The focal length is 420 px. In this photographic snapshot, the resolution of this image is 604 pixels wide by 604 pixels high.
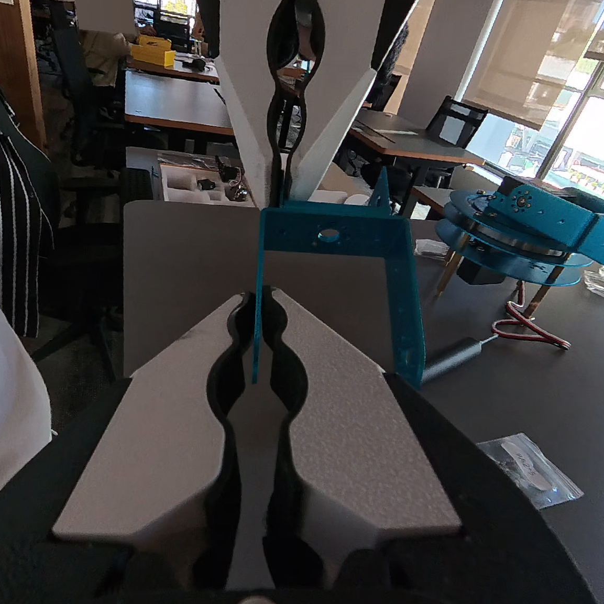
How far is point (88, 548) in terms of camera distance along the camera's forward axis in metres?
0.057

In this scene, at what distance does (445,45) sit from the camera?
16.445ft

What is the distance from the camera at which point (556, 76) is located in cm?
407.6

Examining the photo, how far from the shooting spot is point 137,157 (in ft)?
5.503

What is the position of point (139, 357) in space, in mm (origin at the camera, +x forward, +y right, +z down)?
(235, -96, 34)

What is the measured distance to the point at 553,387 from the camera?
12.19 inches

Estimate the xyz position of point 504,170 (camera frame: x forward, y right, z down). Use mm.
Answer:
(4730, 2058, -1327)

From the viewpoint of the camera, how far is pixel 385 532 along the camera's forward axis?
0.063 m

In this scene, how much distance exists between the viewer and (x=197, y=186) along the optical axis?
1364 millimetres

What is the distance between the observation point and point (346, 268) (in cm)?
39.3

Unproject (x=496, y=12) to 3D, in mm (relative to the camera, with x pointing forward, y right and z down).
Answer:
(4551, 1856, -2785)

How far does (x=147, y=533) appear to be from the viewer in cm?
6.0

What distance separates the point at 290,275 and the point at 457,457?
289 millimetres
